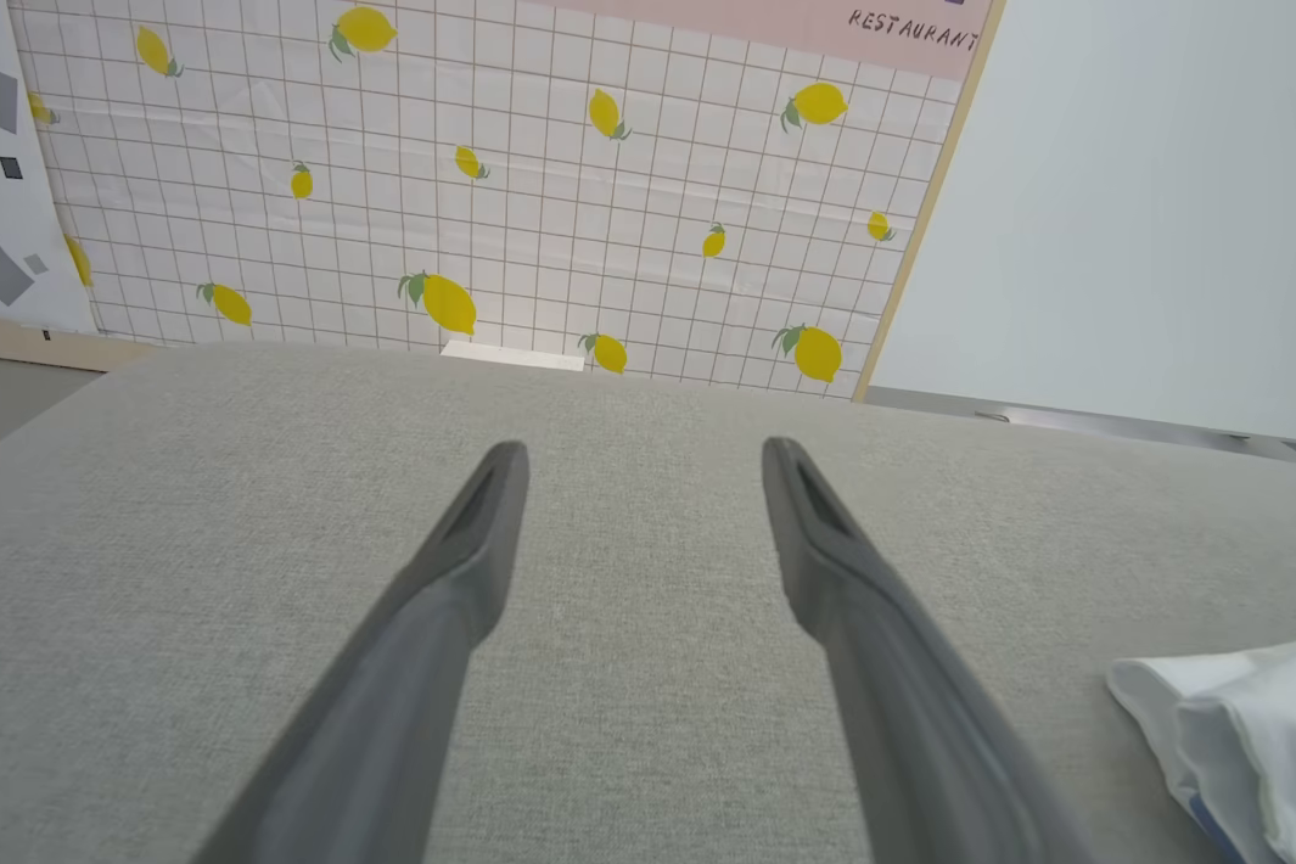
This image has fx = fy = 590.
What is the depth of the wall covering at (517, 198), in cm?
84.9
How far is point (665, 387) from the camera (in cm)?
42.1
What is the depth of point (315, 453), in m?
0.30
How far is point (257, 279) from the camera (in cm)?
88.3
